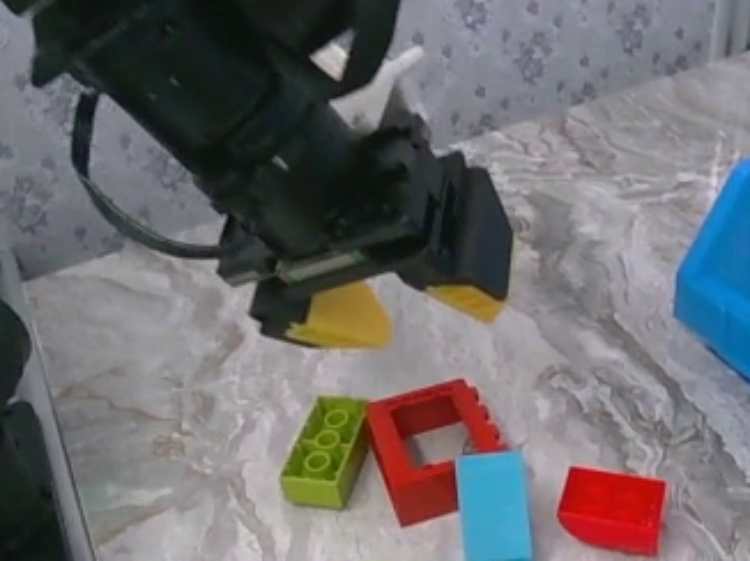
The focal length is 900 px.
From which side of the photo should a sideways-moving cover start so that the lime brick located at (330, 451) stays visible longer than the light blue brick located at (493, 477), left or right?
right
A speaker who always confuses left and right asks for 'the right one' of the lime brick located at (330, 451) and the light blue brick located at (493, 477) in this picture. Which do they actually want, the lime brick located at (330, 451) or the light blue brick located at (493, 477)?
the lime brick
